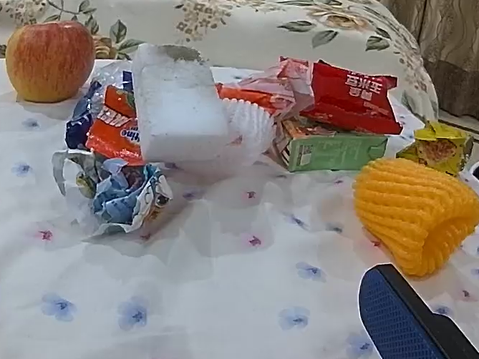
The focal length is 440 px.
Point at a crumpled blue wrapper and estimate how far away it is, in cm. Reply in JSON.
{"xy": [121, 192], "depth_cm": 24.8}
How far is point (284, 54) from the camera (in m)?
1.025
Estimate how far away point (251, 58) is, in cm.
105.2
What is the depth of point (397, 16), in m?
1.875
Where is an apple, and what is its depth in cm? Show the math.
Position in the image: (49, 59)
Endpoints: (6, 65), (94, 60)
Size in pixels = √((94 − 6)² + (65 − 60)²) = 88 px
Actual size ≈ 8.6 cm
Distance = focal length × actual size ÷ size in pixels = 440 × 8.6 ÷ 88 = 43.0 cm
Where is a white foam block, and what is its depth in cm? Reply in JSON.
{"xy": [177, 100], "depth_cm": 26.1}
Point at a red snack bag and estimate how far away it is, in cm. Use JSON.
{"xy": [351, 97], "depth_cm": 31.0}
